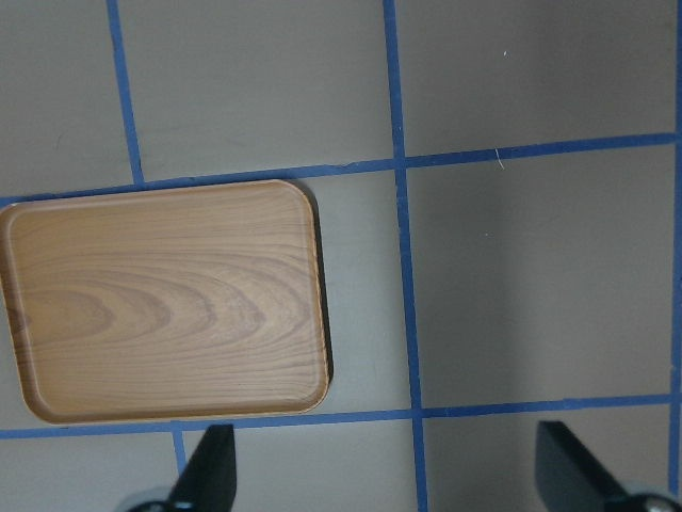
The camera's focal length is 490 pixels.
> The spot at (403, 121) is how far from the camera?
0.437 metres
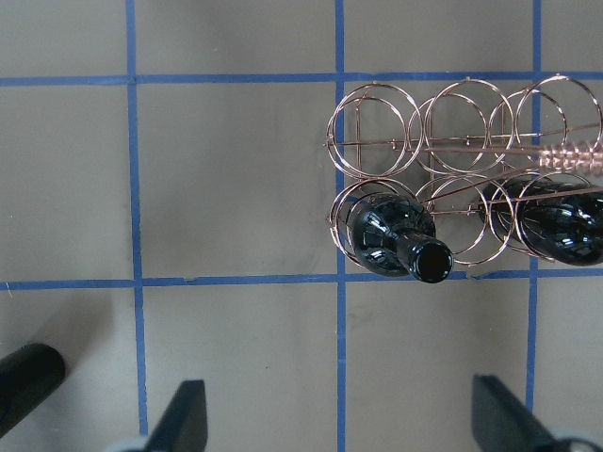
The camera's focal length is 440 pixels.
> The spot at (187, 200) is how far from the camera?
0.515 metres
